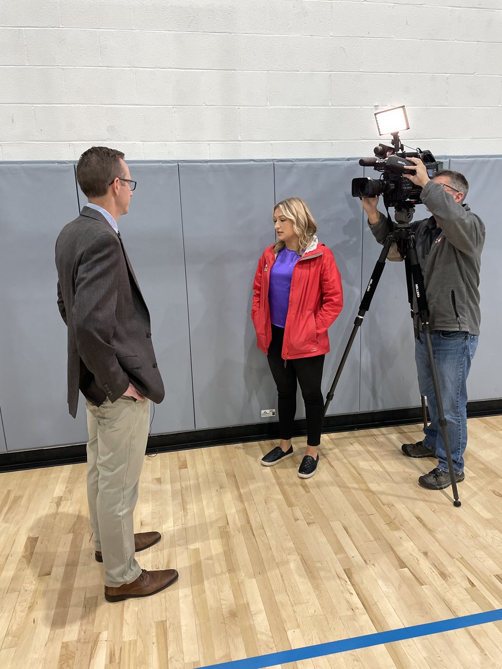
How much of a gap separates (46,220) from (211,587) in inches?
81.6

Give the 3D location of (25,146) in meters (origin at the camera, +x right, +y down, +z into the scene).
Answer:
(-1.28, -1.06, 2.78)

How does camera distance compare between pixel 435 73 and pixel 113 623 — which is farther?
pixel 435 73

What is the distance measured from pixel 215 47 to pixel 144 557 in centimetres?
274

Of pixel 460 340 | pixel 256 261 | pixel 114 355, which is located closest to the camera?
pixel 114 355

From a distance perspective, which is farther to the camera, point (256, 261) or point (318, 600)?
point (256, 261)

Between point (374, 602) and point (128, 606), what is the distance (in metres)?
0.98

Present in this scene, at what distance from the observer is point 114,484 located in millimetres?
1836

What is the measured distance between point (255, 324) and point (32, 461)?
5.37 feet

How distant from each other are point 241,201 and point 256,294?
57 centimetres

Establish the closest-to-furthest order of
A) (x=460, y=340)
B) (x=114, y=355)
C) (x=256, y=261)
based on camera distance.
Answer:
1. (x=114, y=355)
2. (x=460, y=340)
3. (x=256, y=261)

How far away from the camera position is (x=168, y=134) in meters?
2.88

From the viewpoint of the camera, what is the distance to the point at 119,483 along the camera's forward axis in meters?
1.84

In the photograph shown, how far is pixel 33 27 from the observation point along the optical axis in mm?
2623

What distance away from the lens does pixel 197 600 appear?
1.98m

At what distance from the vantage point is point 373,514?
2473 millimetres

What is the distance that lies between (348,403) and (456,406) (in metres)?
0.83

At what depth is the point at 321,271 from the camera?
2.69 meters

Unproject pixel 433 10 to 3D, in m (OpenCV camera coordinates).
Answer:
(1.11, -1.97, 2.98)

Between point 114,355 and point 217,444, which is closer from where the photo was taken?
point 114,355

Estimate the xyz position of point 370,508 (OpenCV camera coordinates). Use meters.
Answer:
(0.61, 0.90, 2.53)

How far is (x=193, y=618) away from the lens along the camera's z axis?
189cm

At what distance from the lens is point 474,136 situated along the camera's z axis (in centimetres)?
324
